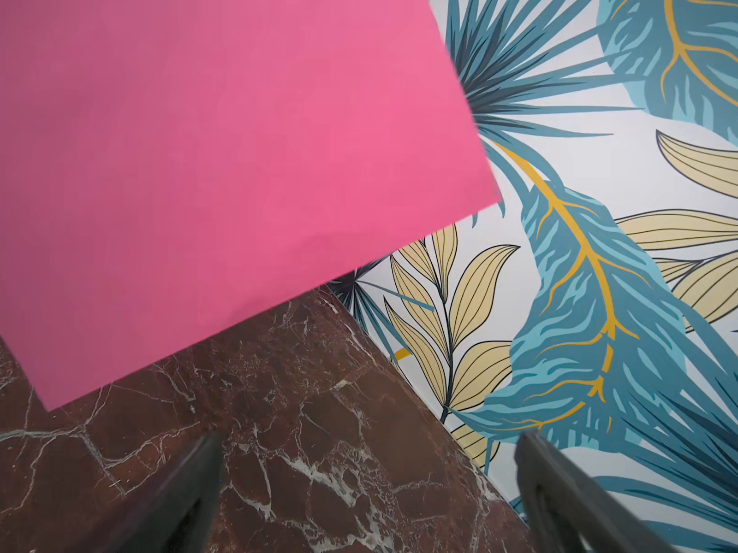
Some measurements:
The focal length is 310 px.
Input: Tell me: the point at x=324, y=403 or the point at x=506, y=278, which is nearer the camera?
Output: The point at x=324, y=403.
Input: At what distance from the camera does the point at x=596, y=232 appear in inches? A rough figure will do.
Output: Roughly 20 inches.
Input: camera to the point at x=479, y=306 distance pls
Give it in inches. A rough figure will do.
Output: Roughly 24 inches.
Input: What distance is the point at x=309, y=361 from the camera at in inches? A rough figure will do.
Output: Roughly 22 inches.
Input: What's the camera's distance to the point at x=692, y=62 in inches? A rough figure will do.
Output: Roughly 17 inches.
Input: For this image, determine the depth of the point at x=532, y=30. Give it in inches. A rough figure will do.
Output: Roughly 22 inches.
